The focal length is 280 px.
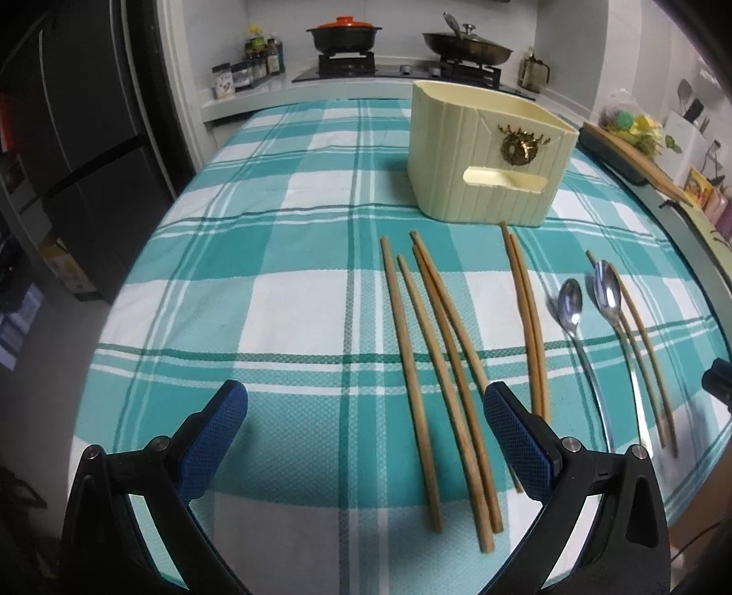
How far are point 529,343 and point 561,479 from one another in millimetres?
153

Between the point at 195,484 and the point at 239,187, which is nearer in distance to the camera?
the point at 195,484

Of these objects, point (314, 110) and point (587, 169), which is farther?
point (314, 110)

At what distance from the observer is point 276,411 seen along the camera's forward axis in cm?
16.3

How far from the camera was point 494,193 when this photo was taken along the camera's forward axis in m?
0.242

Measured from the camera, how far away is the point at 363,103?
1.839 ft

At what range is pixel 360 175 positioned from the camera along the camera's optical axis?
0.332 m

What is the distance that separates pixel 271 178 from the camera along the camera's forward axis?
1.102 ft

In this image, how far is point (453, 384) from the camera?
0.570 feet

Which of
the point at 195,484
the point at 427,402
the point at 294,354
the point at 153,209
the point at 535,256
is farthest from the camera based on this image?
the point at 153,209

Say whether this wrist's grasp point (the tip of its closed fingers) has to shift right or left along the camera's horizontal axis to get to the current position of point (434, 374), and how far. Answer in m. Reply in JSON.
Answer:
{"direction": "right", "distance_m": 0.047}

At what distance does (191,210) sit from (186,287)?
143 millimetres

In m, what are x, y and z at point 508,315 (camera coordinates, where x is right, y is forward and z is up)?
(0.115, 0.205, -0.009)

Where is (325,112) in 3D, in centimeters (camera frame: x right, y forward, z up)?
(-8.4, 52.4, 42.5)

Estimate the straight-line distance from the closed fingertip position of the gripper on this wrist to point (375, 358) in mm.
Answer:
55

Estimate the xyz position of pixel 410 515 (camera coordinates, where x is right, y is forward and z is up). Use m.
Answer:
(0.026, 0.124, -0.118)

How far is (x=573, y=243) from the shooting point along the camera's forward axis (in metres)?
0.262

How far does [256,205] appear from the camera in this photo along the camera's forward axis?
298mm

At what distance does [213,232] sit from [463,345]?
0.272m

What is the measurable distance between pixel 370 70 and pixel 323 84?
251mm

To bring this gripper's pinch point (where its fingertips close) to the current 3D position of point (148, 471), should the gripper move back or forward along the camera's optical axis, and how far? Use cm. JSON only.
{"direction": "back", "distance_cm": 8.1}

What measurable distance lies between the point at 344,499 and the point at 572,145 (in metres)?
0.343

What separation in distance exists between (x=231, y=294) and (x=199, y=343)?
5.1cm

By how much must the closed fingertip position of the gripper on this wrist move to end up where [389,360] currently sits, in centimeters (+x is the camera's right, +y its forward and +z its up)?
(1.7, 5.4, -0.4)

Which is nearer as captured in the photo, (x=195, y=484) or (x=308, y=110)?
(x=195, y=484)

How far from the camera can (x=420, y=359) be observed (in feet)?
0.605

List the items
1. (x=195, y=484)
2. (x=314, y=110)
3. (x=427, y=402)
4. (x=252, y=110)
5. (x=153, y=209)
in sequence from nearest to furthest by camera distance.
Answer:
(x=195, y=484) → (x=427, y=402) → (x=314, y=110) → (x=252, y=110) → (x=153, y=209)
